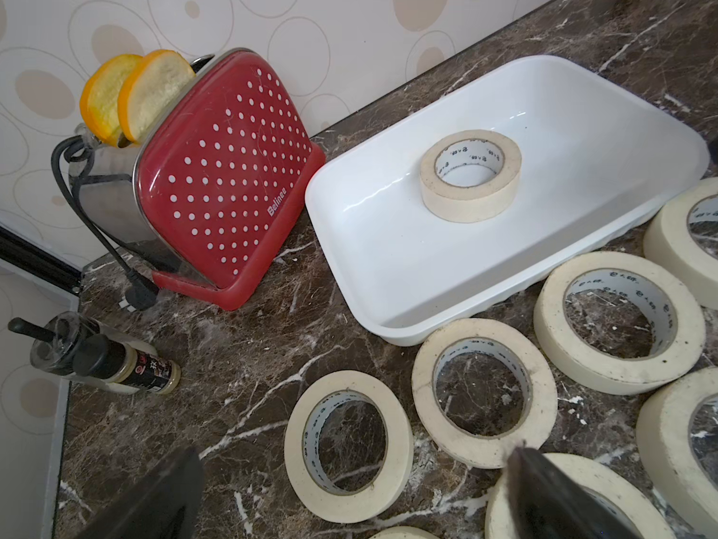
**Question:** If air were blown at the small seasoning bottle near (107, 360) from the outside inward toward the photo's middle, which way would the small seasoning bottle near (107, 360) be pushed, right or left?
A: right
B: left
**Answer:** A: right

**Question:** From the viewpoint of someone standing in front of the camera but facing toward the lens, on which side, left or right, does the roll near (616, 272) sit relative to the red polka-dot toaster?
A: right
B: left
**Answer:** B: left

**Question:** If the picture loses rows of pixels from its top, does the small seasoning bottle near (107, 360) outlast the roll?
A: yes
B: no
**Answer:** A: yes

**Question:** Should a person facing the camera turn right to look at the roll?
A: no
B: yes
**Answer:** A: no

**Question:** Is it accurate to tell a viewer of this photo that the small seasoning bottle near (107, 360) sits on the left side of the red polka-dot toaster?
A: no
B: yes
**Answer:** B: yes

